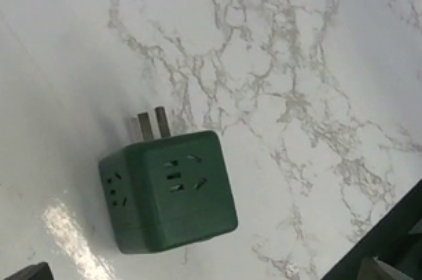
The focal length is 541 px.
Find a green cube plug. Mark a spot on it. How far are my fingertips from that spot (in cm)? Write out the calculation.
Where the fingertips would meet: at (204, 274), depth ≈ 14.9 cm
Green cube plug: at (169, 190), depth ≈ 27.6 cm
Forward = object depth − fingertip depth = 27.6 − 14.9 = 12.7 cm
Right of the fingertips ≈ -1.9 cm
Down from the fingertips ≈ -2.8 cm
Distance = √(forward² + right² + down²) = √(12.7² + (-1.9)² + (-2.8)²) = 13.1 cm
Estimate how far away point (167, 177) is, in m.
0.276
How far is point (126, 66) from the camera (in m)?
0.332
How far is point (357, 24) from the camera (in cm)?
43.2
